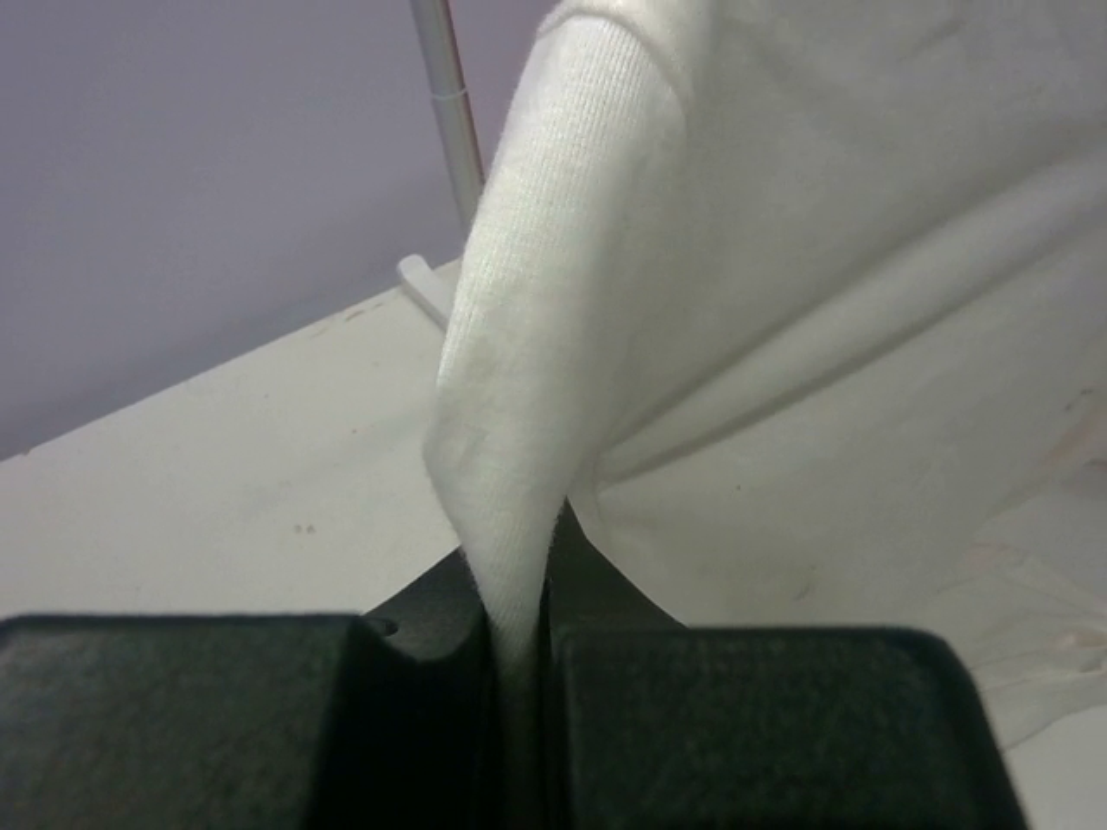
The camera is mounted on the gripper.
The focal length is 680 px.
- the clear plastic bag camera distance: 41.4 cm
